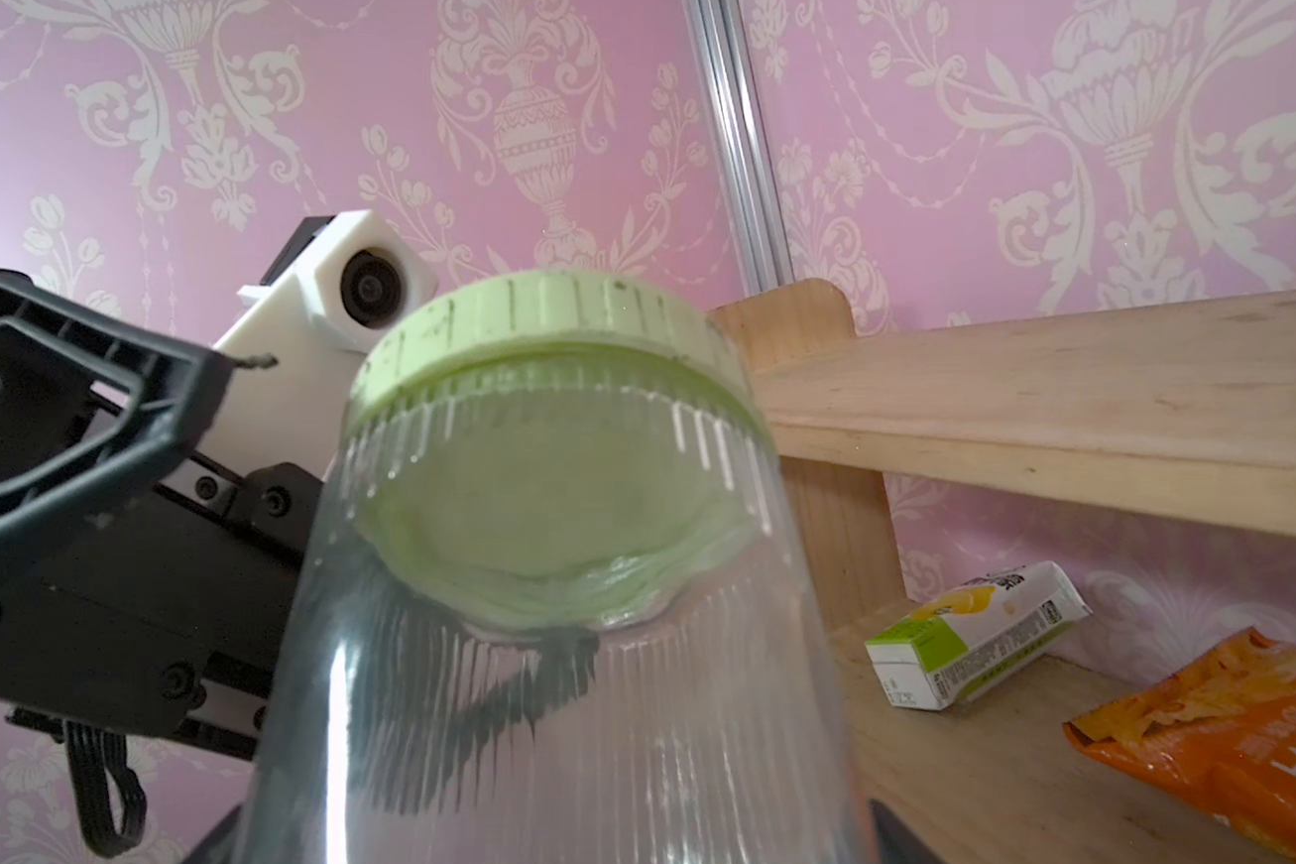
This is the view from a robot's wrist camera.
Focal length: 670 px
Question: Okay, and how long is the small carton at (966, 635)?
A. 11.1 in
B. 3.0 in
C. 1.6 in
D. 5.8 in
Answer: D. 5.8 in

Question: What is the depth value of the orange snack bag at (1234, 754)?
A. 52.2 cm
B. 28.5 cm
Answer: B. 28.5 cm

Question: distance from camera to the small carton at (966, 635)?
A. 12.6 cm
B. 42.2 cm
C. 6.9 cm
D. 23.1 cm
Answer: B. 42.2 cm

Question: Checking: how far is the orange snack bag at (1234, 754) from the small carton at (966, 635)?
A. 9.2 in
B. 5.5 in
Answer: B. 5.5 in

